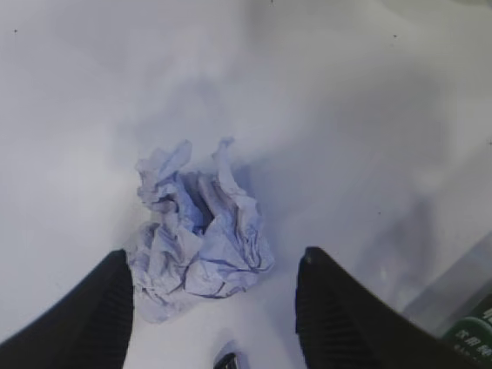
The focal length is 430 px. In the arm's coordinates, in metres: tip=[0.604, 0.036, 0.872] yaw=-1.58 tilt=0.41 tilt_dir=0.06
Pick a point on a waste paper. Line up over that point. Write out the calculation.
Waste paper: at (197, 231)
Where the gripper would land: (212, 236)
Gap right in the picture ~ -0.006 m
Gap up in the picture ~ 0.002 m
Picture right, in the arm's axes = (cos(yaw), sin(yaw)) = (cos(-1.58), sin(-1.58)) = (-0.009, -1.000)
Picture up, in the arm's axes = (-sin(yaw), cos(yaw)) = (1.000, -0.009)
Move = gap right * picture right + gap up * picture up = -0.006 * (-0.009, -1.000) + 0.002 * (1.000, -0.009) = (0.002, 0.006) m
Target = tip + move = (0.604, 0.036) + (0.002, 0.006) = (0.606, 0.042) m
Length of the move = sqrt(0.002**2 + 0.006**2) = 0.006 m
Lined up before moving (within 0.02 m)? 0.006 < 0.02, so yes
